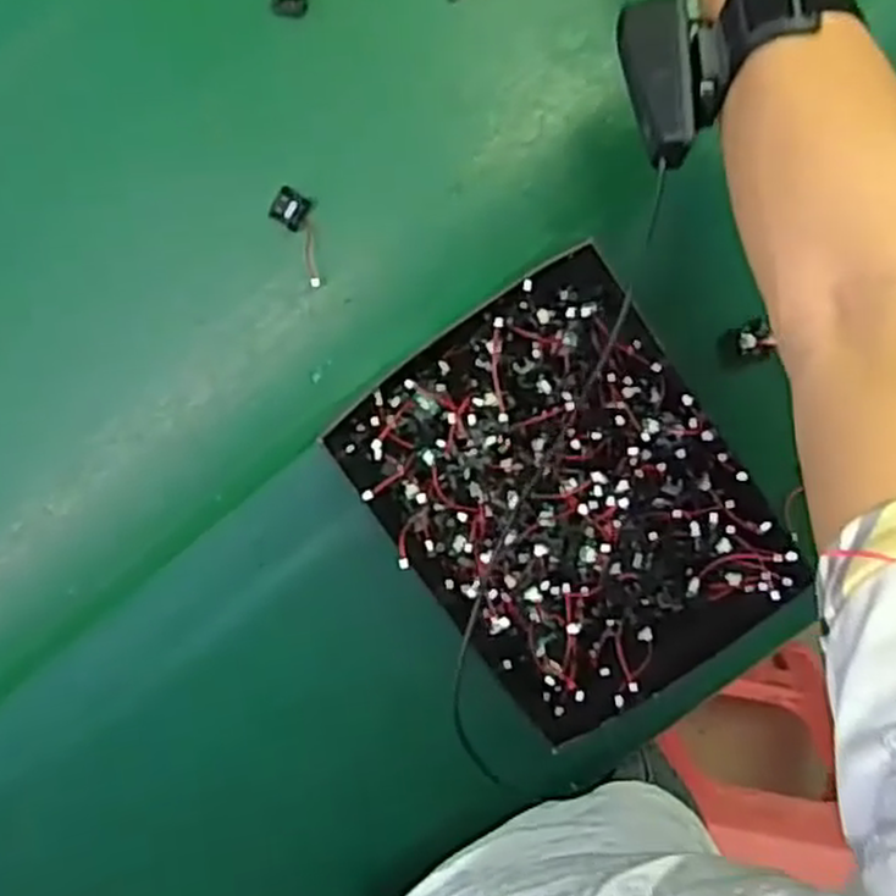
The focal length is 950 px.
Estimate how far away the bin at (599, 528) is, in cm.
56.1
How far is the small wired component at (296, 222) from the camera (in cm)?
56.6
